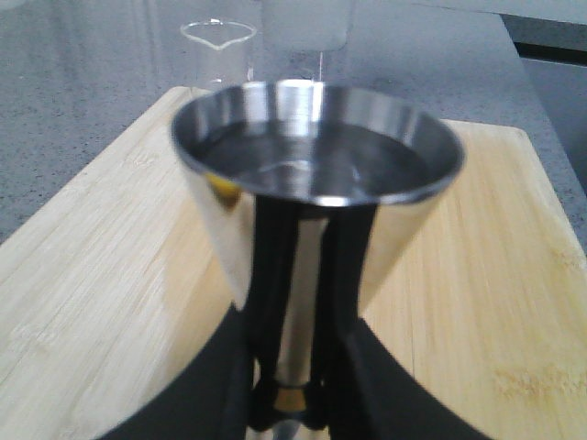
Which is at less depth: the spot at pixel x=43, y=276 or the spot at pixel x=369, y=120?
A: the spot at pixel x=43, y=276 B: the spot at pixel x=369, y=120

B

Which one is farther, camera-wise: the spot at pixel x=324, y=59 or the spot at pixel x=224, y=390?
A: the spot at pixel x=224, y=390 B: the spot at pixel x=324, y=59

B

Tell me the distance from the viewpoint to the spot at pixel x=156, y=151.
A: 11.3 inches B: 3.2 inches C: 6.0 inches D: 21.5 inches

A

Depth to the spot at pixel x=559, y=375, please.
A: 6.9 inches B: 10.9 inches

A

